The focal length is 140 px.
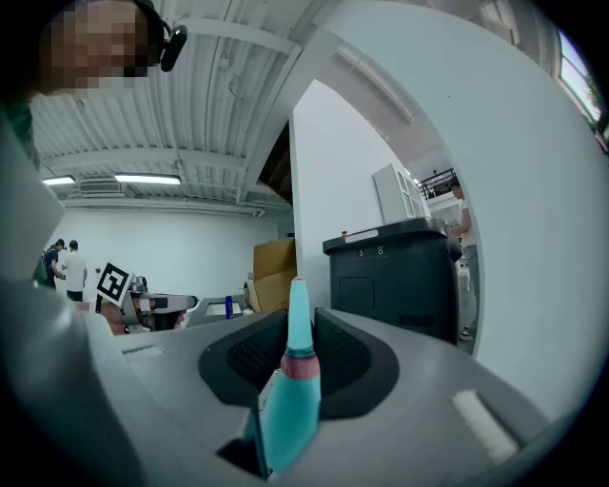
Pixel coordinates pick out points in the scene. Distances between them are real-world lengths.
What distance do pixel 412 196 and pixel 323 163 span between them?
1.233 meters

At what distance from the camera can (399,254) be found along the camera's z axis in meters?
0.433

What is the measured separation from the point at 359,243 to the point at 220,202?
10.863ft

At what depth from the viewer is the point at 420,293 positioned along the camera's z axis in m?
0.366

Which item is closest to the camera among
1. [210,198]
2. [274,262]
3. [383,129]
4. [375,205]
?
[274,262]

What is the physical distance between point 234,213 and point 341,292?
331.1cm

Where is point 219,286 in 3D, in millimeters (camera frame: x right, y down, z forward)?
(-1796, 1024, 2813)

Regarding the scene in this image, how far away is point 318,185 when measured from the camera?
1.029 meters

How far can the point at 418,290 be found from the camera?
37.2 centimetres

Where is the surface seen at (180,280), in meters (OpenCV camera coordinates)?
(-2.536, 0.842, 2.429)

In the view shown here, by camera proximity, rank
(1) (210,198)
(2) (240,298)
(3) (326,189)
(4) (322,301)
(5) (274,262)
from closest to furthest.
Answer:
(4) (322,301), (5) (274,262), (3) (326,189), (2) (240,298), (1) (210,198)

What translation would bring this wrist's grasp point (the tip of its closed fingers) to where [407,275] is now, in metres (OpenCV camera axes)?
(0.354, 0.063, 0.297)

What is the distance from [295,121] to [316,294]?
1.420 metres

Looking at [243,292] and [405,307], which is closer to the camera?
[405,307]

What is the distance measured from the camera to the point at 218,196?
2.983m

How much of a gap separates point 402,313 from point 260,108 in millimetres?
2062

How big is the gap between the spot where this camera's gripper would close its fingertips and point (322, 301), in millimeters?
830

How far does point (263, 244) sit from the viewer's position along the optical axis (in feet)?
2.709

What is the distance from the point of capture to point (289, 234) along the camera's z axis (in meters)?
3.722

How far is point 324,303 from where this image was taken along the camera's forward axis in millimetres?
857

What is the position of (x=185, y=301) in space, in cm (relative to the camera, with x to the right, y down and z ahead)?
(-22.0, 11.7, 21.5)

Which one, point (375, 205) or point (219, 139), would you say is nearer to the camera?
point (375, 205)

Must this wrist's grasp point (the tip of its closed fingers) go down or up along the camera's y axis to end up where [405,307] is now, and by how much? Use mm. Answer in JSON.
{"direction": "down", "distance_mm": 171}

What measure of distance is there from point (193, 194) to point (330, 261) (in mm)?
3498

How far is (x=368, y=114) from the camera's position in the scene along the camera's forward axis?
10.867 ft

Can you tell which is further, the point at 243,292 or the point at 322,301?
the point at 243,292

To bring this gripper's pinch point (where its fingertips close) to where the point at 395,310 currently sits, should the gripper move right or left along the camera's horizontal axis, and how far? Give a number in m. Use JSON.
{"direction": "right", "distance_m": 0.326}
